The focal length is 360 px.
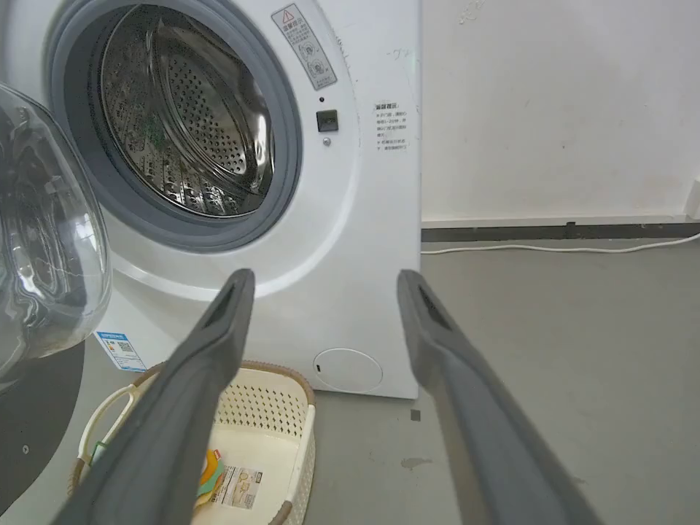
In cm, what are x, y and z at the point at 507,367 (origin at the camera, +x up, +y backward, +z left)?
(-19.1, -67.5, -28.3)

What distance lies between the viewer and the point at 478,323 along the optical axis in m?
0.772

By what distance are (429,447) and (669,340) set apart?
497 millimetres

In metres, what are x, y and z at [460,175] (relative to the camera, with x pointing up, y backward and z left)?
(0.217, -0.909, -0.270)

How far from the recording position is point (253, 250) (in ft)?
1.615

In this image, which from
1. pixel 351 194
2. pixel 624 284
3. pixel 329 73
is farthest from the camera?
pixel 624 284

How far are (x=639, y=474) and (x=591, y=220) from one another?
23.74 inches

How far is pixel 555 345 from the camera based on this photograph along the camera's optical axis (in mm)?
706

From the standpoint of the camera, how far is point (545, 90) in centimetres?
78.9

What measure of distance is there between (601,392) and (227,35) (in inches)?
29.36

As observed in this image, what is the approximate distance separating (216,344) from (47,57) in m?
0.518

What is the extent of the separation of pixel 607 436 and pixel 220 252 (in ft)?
2.095

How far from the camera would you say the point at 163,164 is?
603mm

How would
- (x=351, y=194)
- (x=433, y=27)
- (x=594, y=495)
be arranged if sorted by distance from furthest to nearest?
(x=433, y=27), (x=594, y=495), (x=351, y=194)

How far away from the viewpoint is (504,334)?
0.740m

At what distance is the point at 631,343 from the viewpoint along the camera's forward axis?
2.266ft

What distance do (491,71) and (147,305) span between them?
0.830 m

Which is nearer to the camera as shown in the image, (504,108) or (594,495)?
(594,495)

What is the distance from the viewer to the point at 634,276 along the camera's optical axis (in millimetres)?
837

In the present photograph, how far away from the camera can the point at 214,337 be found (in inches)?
3.11

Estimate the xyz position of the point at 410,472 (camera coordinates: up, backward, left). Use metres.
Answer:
(-0.313, -0.540, -0.089)

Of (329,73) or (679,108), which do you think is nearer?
(329,73)

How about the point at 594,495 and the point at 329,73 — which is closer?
the point at 329,73
